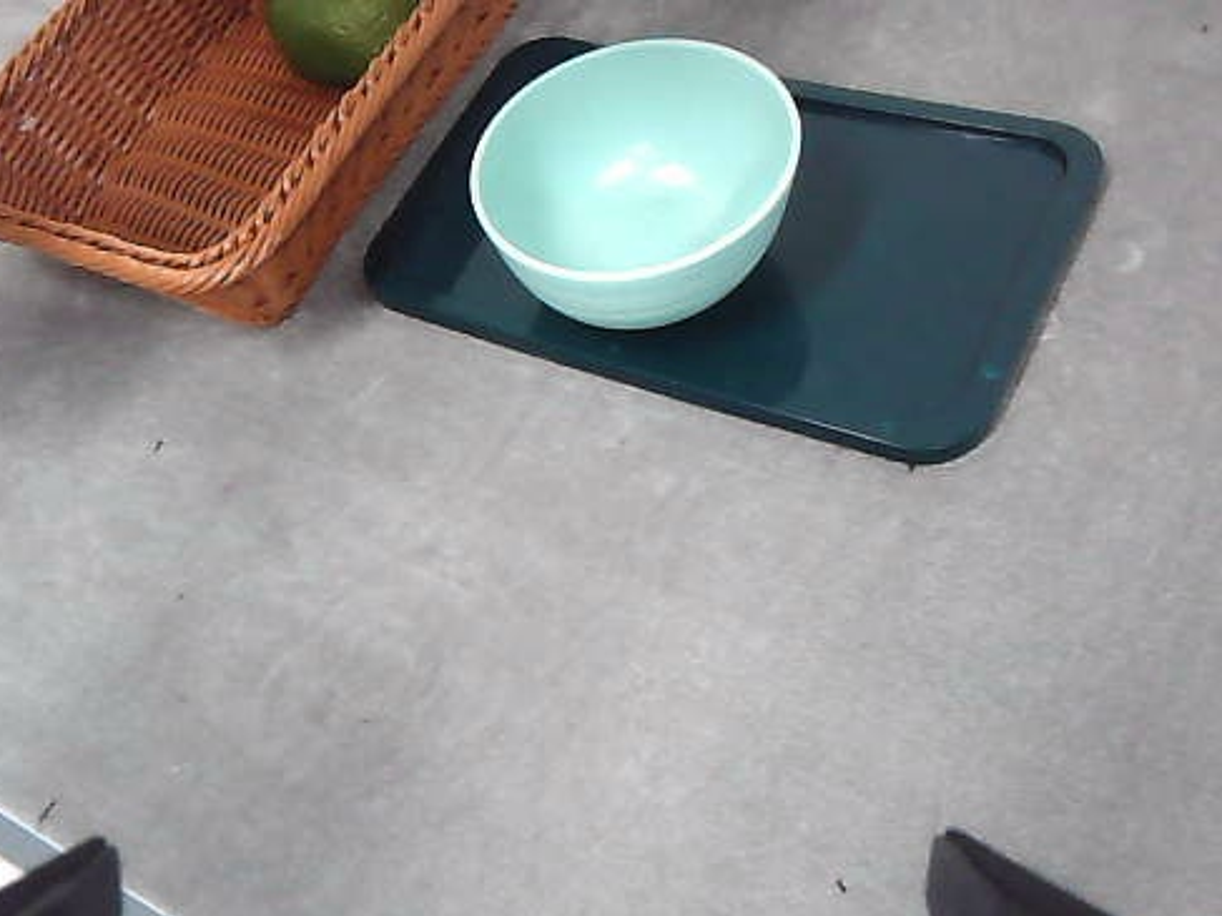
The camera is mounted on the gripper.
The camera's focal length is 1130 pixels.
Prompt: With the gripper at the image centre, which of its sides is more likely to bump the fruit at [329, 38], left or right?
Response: left

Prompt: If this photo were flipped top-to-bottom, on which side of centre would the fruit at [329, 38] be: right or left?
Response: left

